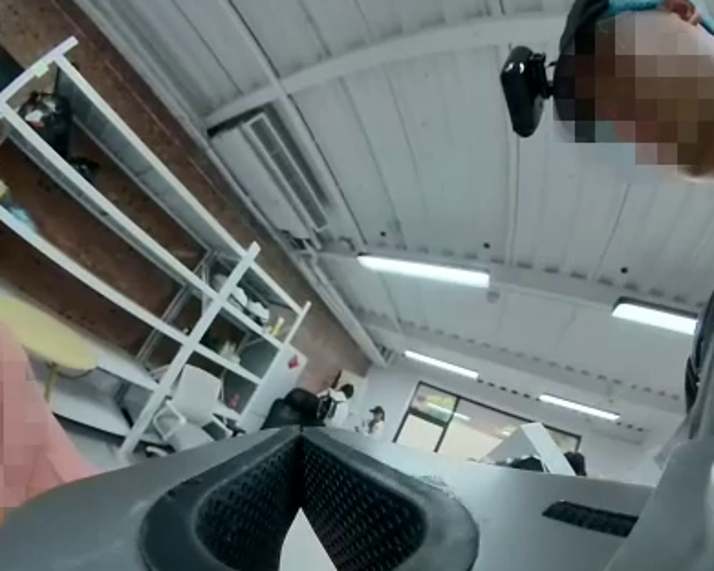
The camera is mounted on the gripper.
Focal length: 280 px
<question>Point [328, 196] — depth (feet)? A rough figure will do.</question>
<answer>9 ft.</answer>
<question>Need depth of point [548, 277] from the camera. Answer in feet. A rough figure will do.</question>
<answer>8 ft.</answer>
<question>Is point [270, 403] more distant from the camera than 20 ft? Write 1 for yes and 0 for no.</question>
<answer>0</answer>
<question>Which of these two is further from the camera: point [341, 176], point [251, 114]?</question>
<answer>Point [341, 176].</answer>
